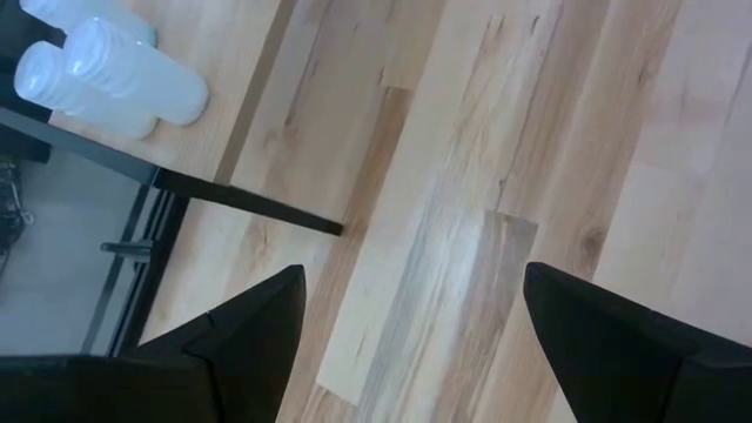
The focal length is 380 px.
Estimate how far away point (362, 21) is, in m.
0.38
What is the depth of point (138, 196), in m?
0.46
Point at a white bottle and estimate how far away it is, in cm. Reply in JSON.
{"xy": [115, 64], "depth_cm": 18.0}
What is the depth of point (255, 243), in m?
0.39
